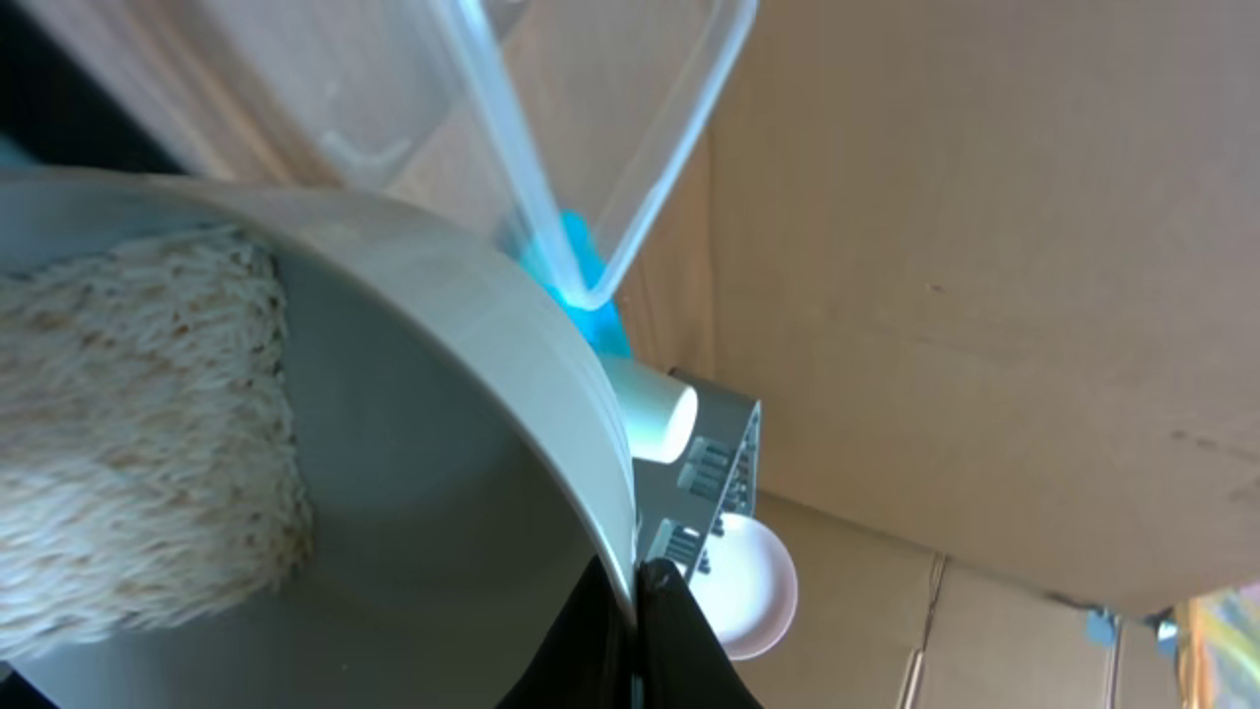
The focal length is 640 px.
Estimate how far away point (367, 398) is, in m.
0.13
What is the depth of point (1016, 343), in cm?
67.5
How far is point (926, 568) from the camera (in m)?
1.21
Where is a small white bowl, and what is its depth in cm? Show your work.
Location: (745, 589)
Endpoints: (719, 537), (779, 639)
Span in pixels = sqrt((779 - 719)**2 + (639 - 537)**2) = 118 px
True span ~ 15.2 cm
Depth = focal length * true span / span in pixels = 640 * 15.2 / 118 = 82.4 cm
